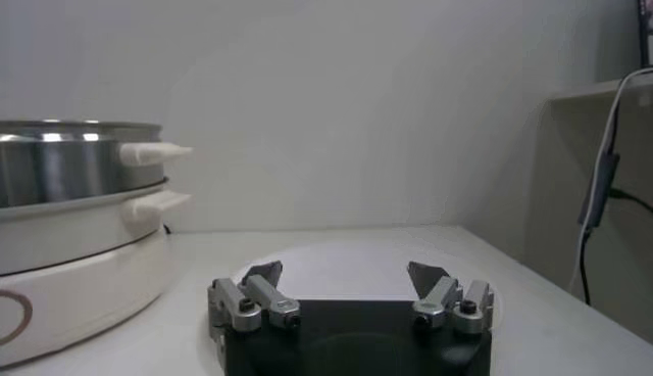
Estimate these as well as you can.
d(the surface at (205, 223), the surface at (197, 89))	0.278 metres
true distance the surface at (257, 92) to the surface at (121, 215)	0.405 metres
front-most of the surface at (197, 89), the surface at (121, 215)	the surface at (121, 215)
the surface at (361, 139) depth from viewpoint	0.713 metres
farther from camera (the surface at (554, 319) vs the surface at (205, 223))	the surface at (205, 223)
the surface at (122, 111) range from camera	0.677 metres
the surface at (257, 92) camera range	0.681 metres
